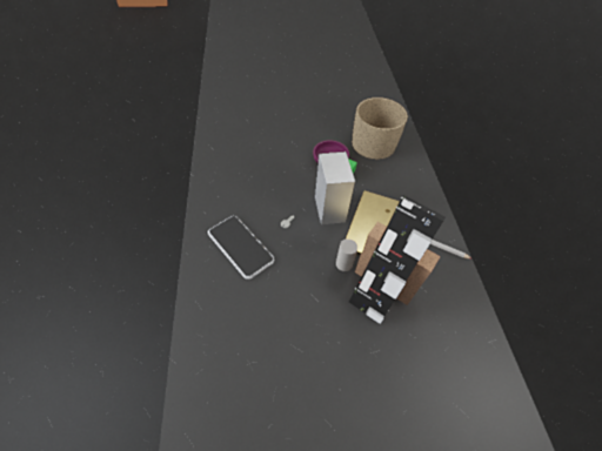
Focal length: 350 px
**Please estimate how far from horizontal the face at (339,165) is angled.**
Approx. 0°.

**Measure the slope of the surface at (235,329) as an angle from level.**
Approx. 0°.

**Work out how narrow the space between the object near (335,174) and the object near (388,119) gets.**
Approx. 152 mm.

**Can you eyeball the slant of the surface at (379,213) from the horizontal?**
Approx. 1°.

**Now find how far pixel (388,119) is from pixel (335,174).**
Approx. 351 mm.

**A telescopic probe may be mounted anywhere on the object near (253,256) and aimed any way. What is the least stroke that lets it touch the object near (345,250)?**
Approx. 129 mm.

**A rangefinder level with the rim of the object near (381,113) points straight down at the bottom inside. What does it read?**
Approx. 91 mm.

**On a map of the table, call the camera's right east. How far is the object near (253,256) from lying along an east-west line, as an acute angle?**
Approx. 50°.

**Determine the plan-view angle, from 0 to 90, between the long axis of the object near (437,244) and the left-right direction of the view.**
Approx. 28°.

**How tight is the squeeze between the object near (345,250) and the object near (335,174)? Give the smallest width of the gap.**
Approx. 87 mm.

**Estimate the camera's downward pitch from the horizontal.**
Approx. 55°.

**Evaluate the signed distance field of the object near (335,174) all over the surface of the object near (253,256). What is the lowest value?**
Approx. 135 mm.

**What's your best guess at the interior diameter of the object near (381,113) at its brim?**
Approx. 118 mm.

